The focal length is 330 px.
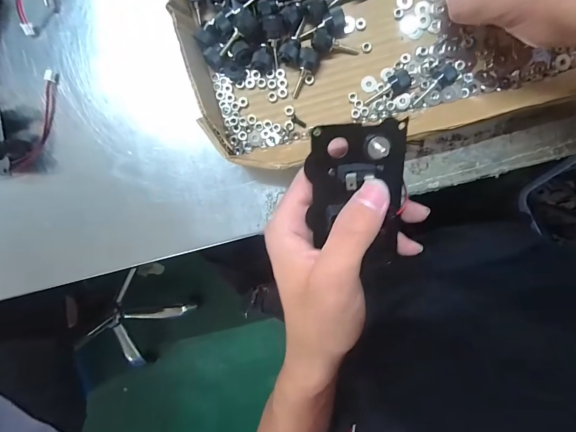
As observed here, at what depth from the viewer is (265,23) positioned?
0.223 metres

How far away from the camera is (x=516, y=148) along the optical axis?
24.5cm

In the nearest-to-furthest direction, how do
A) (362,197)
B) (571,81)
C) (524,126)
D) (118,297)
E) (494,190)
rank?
(362,197), (571,81), (524,126), (494,190), (118,297)

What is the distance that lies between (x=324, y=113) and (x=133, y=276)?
38.63 inches

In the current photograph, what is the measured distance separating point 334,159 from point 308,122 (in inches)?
3.25

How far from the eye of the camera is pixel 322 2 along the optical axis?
0.730 ft

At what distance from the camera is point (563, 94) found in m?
0.214

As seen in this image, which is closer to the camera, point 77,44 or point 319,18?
point 319,18

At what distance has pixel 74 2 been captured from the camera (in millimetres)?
250

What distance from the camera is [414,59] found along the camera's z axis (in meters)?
0.235

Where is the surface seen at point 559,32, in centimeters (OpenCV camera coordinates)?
(14.7, -9.9, 16.3)

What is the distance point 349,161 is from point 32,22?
0.261 metres

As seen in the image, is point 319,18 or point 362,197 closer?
point 362,197

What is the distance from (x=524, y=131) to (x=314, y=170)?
0.612 feet

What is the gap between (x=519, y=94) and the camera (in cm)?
22.7

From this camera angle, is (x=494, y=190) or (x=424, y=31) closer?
(x=424, y=31)

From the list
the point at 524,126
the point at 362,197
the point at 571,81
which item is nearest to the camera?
the point at 362,197

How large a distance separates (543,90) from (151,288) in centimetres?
114.7

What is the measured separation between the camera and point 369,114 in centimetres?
24.4

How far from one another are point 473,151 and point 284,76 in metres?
0.159

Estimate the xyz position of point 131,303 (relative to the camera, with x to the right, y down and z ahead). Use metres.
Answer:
(-0.481, 0.267, 1.060)

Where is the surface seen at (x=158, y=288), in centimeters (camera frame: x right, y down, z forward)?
(-43.2, 23.9, 114.8)

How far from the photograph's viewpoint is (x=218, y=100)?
0.249m
